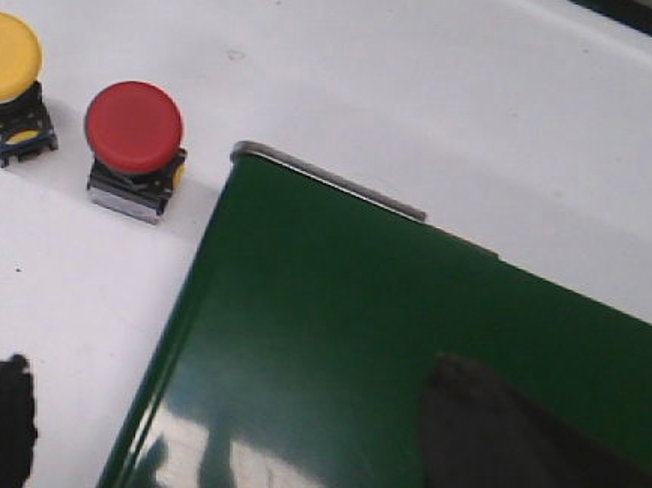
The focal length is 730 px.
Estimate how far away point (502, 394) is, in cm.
9.9
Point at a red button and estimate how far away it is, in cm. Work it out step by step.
Position in the image: (134, 125)
Endpoints: (86, 127), (182, 127)
Size in pixels = 182 - 86 = 96 px
Actual size ≈ 3.7 cm
Depth = focal length × actual size / size in pixels = 730 × 3.7 / 96 = 28.1 cm
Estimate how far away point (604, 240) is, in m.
0.377
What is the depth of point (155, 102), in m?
0.290
